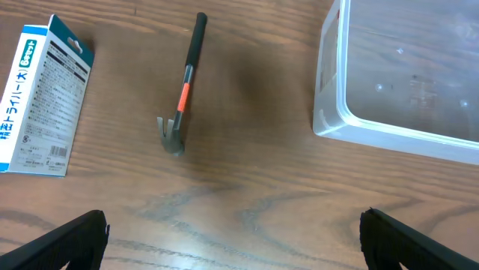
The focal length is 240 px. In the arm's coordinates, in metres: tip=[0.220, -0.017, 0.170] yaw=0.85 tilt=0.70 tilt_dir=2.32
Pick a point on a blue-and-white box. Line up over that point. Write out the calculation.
Blue-and-white box: pixel (41, 97)
Going straight down, the gripper lands at: (224, 204)
Offset right in the image ≈ -0.173 m
Offset up in the image ≈ 0.094 m
Image right, in the arm's axes = (cos(yaw), sin(yaw)) = (cos(0.85), sin(0.85)) = (0.660, 0.751)
Image up, in the arm's axes = (-sin(yaw), cos(yaw)) = (-0.751, 0.660)
Move = offset right × image right + offset up × image up = -0.173 × (0.660, 0.751) + 0.094 × (-0.751, 0.660) = (-0.185, -0.068) m
Goal = tip + move = (0.220, -0.017) + (-0.185, -0.068) = (0.035, -0.085) m
Length of the move = √((-0.185)² + (-0.068)²) = 0.197 m
Lined up before moving (within 0.02 m)? 0.197 ≥ 0.02, so no
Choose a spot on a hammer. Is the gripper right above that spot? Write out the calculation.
Hammer: pixel (185, 88)
Going straight down, the gripper lands at: (224, 204)
Offset right in the image ≈ -0.049 m
Offset up in the image ≈ 0.125 m
Image right, in the arm's axes = (cos(yaw), sin(yaw)) = (cos(0.85), sin(0.85)) = (0.660, 0.751)
Image up, in the arm's axes = (-sin(yaw), cos(yaw)) = (-0.751, 0.660)
Move = offset right × image right + offset up × image up = -0.049 × (0.660, 0.751) + 0.125 × (-0.751, 0.660) = (-0.126, 0.046) m
Goal = tip + move = (0.220, -0.017) + (-0.126, 0.046) = (0.094, 0.029) m
Length of the move = √((-0.126)² + 0.046²) = 0.134 m
Lined up (within 0.02 m)? 0.134 ≥ 0.02, so no
